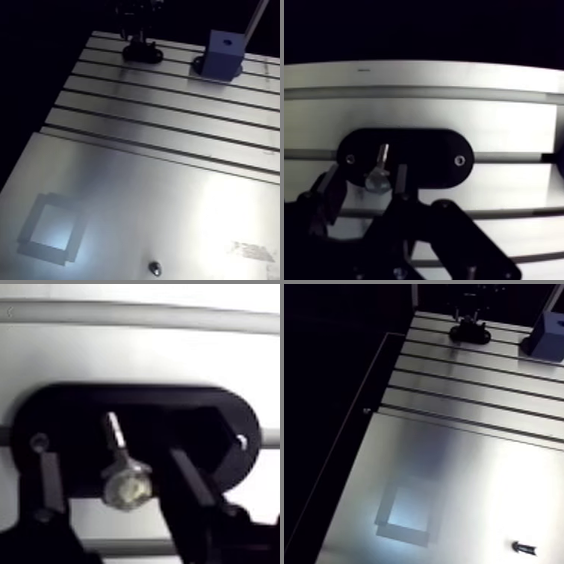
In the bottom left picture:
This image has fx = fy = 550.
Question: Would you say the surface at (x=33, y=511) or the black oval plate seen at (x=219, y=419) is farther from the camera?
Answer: The farther one is the black oval plate seen at (x=219, y=419).

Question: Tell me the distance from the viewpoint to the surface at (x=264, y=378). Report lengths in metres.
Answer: 0.236 m or so.

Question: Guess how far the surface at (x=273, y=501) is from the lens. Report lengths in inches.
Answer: 9.8 in or so.

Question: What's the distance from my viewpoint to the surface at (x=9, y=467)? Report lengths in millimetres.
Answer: Around 218 mm.

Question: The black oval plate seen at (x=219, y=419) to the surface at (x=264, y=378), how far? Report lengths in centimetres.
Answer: They're about 3.2 cm apart.

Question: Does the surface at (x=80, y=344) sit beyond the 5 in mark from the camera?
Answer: yes

